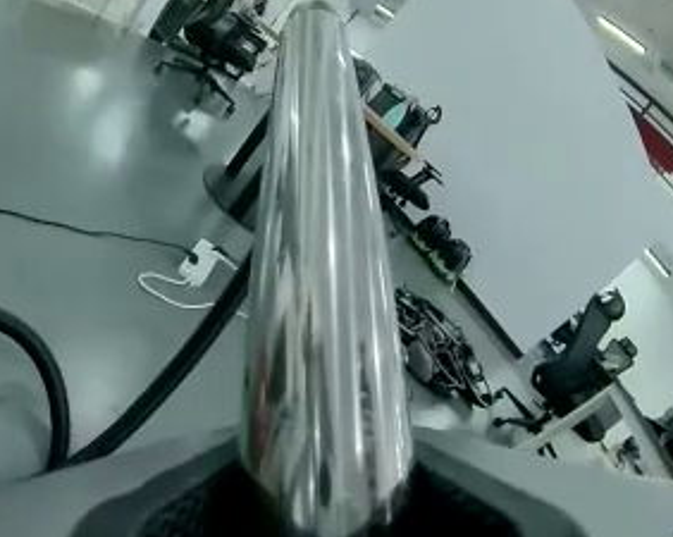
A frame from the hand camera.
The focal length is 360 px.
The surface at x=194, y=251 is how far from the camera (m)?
1.230 m

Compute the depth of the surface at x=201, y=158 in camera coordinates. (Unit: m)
1.823 m

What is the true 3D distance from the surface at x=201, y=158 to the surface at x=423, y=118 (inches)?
91.5 in

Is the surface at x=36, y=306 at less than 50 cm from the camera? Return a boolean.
false

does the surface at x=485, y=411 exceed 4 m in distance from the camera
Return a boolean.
false

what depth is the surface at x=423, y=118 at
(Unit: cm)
329.0 cm

